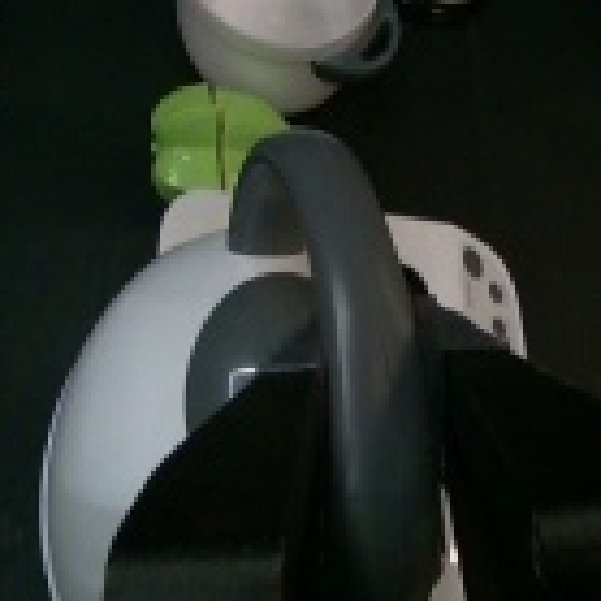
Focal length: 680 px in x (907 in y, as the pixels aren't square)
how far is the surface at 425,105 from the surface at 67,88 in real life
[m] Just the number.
0.213
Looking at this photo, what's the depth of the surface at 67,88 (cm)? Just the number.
37.8
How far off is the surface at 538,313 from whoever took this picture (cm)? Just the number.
38.9
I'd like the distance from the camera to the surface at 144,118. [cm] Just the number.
38.0
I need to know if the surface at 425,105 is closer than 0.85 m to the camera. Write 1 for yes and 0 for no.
1
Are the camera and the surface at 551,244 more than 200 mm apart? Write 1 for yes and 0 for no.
1
